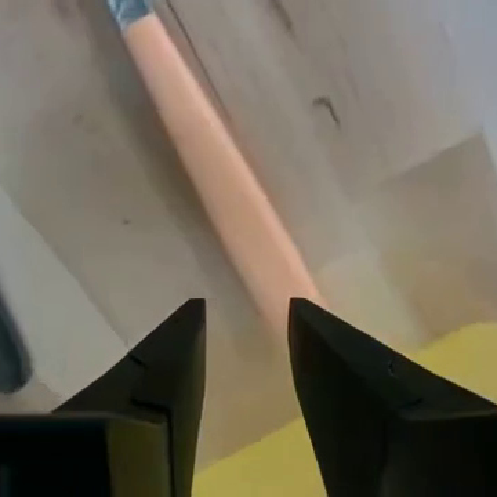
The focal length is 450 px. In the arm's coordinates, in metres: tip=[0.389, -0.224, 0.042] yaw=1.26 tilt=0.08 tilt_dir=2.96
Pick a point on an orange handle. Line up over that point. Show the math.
Orange handle: at (264, 254)
Where the gripper would land: (249, 267)
Gap right in the image ≈ 0.005 m
Gap up in the image ≈ 0.004 m
Image right, in the arm's axes = (cos(yaw), sin(yaw)) = (cos(1.26), sin(1.26)) = (0.306, 0.952)
Image up, in the arm's axes = (-sin(yaw), cos(yaw)) = (-0.952, 0.306)
Move = gap right × image right + gap up × image up = 0.005 × (0.306, 0.952) + 0.004 × (-0.952, 0.306) = (-0.002, 0.006) m
New position = tip + move = (0.389, -0.224) + (-0.002, 0.006) = (0.387, -0.218) m
Length of the move = √((-0.002)² + 0.006²) = 0.006 m
Lined up to begin with (within 0.02 m)? 0.006 < 0.02, so yes
